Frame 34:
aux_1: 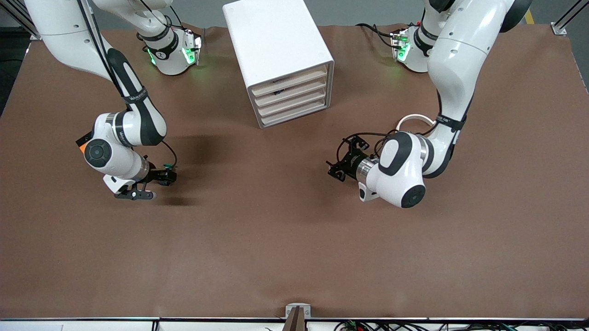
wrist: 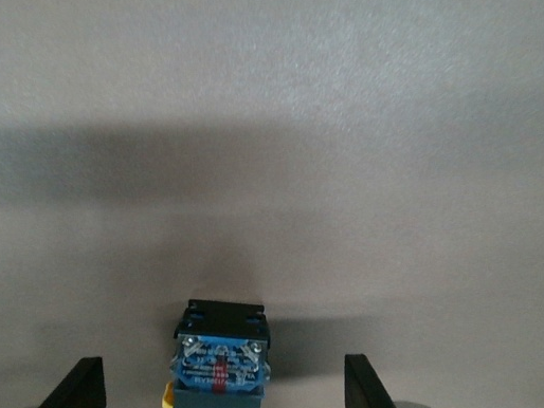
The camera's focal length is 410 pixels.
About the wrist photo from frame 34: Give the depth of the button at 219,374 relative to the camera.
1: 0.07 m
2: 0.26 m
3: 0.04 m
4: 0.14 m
4
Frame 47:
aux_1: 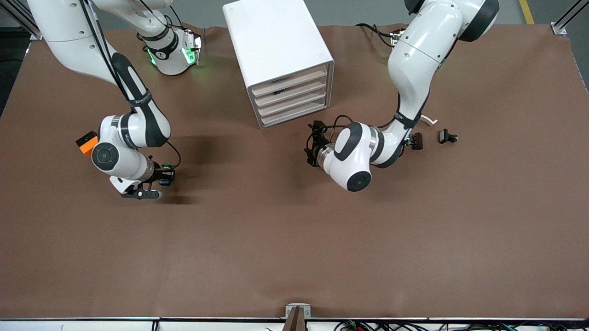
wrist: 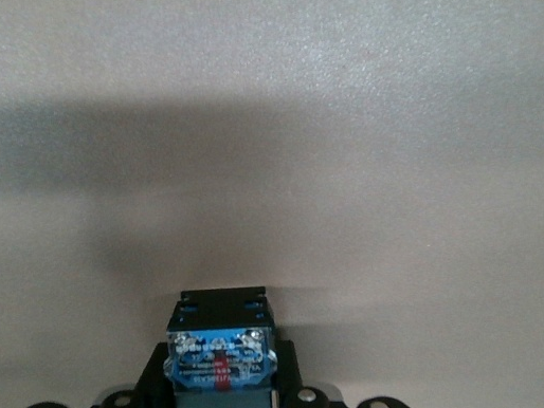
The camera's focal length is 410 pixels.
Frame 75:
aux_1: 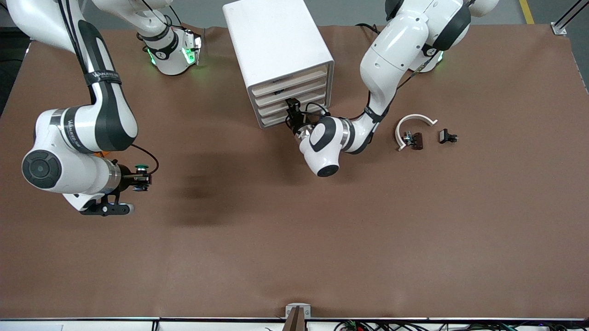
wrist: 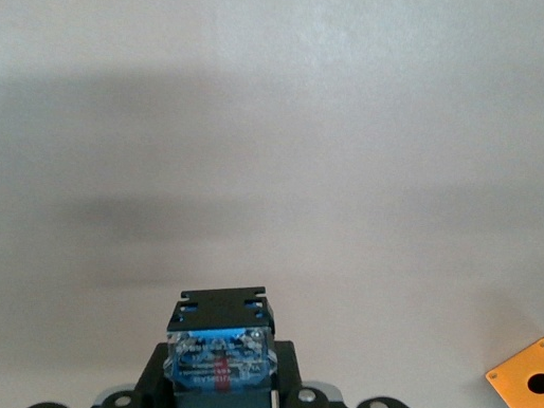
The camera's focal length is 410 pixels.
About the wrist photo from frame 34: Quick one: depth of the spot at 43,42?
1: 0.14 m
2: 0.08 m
1
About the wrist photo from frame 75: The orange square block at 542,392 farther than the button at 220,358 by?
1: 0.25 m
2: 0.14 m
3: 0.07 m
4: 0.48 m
1
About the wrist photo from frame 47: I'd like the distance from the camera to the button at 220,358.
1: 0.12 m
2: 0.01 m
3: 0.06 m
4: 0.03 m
1
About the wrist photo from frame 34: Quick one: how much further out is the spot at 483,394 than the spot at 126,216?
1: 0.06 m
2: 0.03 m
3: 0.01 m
2
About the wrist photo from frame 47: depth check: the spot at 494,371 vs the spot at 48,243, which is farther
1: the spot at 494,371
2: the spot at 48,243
1
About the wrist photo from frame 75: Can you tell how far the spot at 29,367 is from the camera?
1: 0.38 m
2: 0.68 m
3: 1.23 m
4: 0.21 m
1
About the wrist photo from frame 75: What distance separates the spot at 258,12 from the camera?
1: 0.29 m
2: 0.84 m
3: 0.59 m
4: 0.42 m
1
